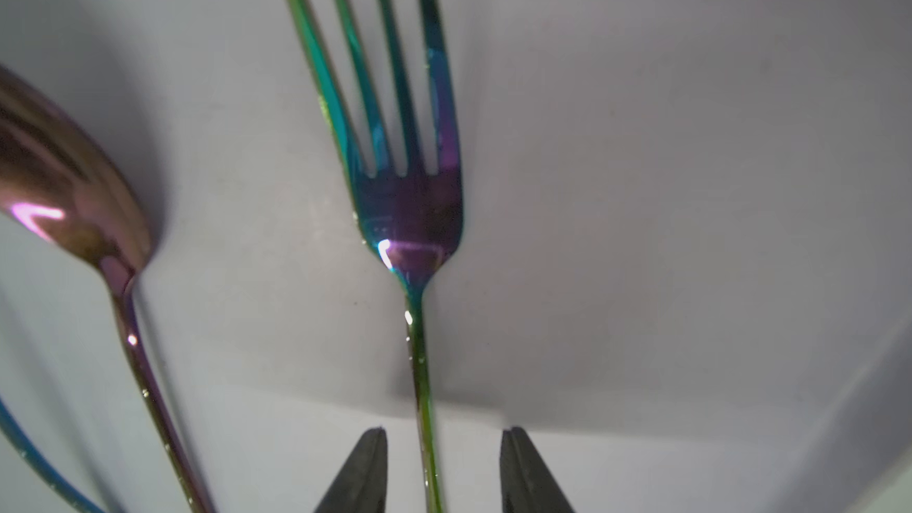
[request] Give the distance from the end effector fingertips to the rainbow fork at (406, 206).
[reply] 63 mm, roughly.
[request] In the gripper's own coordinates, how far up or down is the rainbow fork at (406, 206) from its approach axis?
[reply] The gripper should go 62 mm up.
